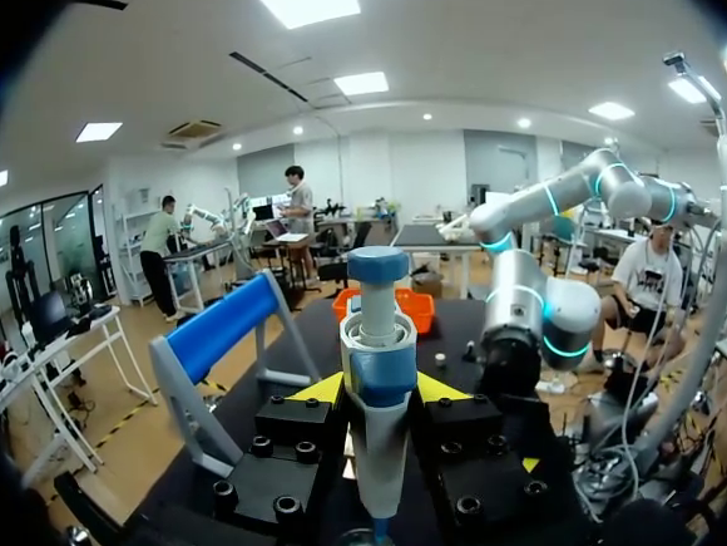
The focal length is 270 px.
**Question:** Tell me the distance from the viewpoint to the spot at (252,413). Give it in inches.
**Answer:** 18 inches

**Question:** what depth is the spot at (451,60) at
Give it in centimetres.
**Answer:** 207 centimetres

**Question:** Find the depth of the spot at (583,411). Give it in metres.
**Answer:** 0.79 metres

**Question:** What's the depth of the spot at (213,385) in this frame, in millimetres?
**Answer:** 1597 millimetres

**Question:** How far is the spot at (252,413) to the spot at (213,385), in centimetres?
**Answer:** 152 centimetres

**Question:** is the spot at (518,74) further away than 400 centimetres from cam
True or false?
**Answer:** False

